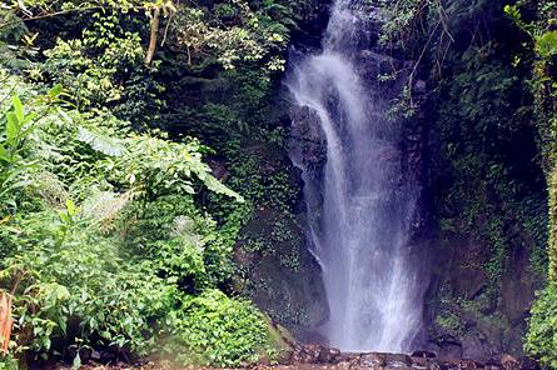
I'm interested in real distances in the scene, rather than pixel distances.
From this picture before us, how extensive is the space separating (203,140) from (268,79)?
6.81 ft

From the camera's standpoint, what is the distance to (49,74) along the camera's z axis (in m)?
11.2

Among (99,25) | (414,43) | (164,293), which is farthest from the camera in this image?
(414,43)

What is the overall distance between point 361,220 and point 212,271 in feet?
19.1

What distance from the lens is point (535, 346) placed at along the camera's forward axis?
8164 millimetres

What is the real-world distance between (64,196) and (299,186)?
6.48 m

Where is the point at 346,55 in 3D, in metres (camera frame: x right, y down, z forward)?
(1.93, -3.67, 15.96)

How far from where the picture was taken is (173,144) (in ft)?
30.5

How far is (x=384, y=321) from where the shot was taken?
1340 centimetres

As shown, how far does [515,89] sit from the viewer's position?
11.6m

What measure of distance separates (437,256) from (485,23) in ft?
18.4

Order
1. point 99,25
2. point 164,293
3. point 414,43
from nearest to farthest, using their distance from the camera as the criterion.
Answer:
point 164,293
point 99,25
point 414,43

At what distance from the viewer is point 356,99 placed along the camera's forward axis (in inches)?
604

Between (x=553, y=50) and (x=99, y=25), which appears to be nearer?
(x=553, y=50)

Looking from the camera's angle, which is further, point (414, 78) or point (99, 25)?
point (414, 78)

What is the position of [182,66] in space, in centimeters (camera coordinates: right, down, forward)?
(-217, -268, 1299)

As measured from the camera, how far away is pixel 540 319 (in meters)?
8.46

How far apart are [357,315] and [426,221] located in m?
3.06

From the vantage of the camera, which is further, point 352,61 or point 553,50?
point 352,61

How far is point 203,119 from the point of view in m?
12.7

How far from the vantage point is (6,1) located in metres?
8.73

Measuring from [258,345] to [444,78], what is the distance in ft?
28.6

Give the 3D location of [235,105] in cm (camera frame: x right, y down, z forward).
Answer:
(-97, -183, 1309)
